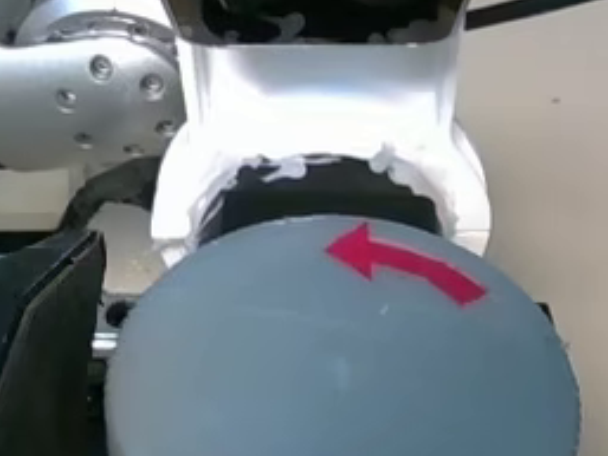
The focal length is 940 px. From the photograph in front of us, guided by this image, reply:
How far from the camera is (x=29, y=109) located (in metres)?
0.220

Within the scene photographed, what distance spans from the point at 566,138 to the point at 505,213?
0.070m

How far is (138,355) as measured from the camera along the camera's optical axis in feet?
0.340

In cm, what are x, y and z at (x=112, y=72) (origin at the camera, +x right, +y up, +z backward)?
(-4.3, 3.5, -20.7)

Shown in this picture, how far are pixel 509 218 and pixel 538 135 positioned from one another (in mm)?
68

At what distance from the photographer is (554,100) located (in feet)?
1.600

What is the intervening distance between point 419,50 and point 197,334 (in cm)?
9.0

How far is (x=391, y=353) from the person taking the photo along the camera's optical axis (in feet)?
0.338

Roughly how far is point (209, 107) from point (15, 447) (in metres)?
0.105

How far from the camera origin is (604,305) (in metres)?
0.375

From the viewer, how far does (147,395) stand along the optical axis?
0.326 feet

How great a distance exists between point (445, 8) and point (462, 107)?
0.341m

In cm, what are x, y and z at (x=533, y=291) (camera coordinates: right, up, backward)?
(9.3, -2.6, -38.1)

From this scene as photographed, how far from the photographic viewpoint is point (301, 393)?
99mm

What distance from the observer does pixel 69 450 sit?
107 mm

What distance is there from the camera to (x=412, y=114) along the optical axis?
183 mm

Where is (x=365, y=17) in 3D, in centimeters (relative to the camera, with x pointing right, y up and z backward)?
(1.0, 3.4, -14.9)
